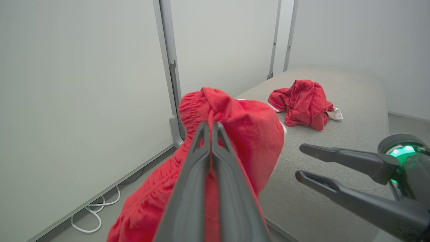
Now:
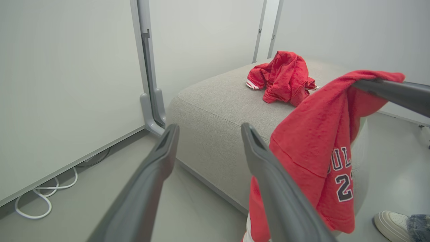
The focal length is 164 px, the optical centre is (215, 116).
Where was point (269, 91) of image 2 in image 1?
[290, 116]
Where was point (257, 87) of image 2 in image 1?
[278, 110]
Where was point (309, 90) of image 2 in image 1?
[329, 112]
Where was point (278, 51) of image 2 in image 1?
[296, 80]
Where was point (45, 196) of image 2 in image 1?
[95, 212]
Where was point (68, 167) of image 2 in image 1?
[113, 186]
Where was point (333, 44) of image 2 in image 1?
[351, 51]
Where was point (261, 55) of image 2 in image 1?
[277, 66]
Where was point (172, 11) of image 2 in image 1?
[194, 41]
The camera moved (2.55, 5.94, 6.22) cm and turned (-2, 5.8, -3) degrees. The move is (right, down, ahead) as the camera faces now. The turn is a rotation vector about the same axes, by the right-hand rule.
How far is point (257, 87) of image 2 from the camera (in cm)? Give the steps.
In image 1: (278, 110)
Lens distortion: small
Corrected for the turn = (278, 110) rotated by (2, -5.8, 3) degrees = (260, 107)
Parallax in y = 107 - 87 = 20 px
Pixels from centre = 107 - 116 = -9 px
Depth = (focal length * move down - pixels from centre * move ahead) / parallax = (164 * 5.94 - (-9) * 6.22) / 20 = (974.16 - (-55.98)) / 20 = 1030.14 / 20 = 51.5 cm
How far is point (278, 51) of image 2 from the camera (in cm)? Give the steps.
In image 1: (296, 80)
Lens distortion: small
Corrected for the turn = (296, 80) rotated by (2, -5.8, 3) degrees = (279, 79)
Parallax in y = 79 - 51 = 28 px
Pixels from centre = 79 - 116 = -37 px
Depth = (focal length * move down - pixels from centre * move ahead) / parallax = (164 * 5.94 - (-37) * 6.22) / 28 = (974.16 - (-230.14)) / 28 = 1204.3 / 28 = 43.0 cm
